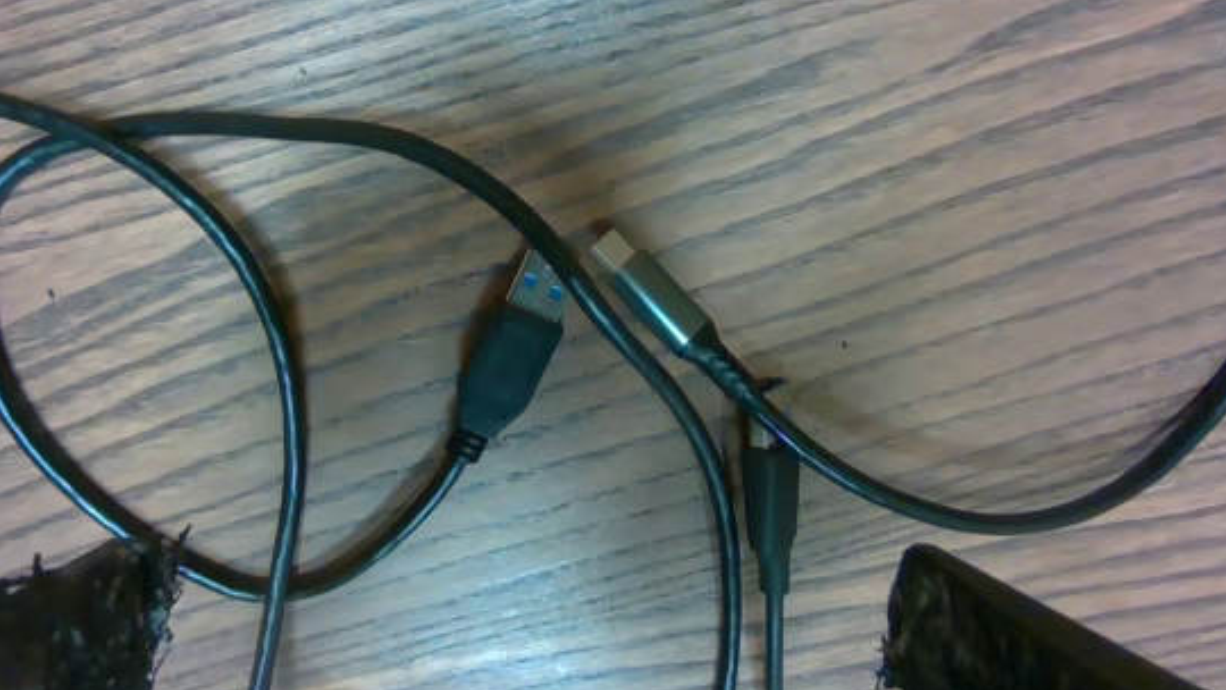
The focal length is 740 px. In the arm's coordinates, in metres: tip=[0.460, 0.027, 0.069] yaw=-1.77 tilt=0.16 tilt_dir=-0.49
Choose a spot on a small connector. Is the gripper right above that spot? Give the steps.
Small connector: pixel (521, 339)
Where the gripper would land: (523, 395)
Error right in the picture ~ 0.000 m
Error up in the picture ~ 0.012 m
Picture right, in the arm's axes = (cos(yaw), sin(yaw)) = (cos(-1.77), sin(-1.77)) = (-0.198, -0.980)
Picture up, in the arm's axes = (-sin(yaw), cos(yaw)) = (0.980, -0.198)
Move = error right * picture right + error up * picture up = 0.000 * (-0.198, -0.980) + 0.012 * (0.980, -0.198) = (0.012, -0.002) m
New position = tip + move = (0.460, 0.027) + (0.012, -0.002) = (0.472, 0.025) m
Distance to move = sqrt(0.012**2 + (-0.002)**2) = 0.012 m
Lined up (within 0.02 m)? 0.012 < 0.02, so yes
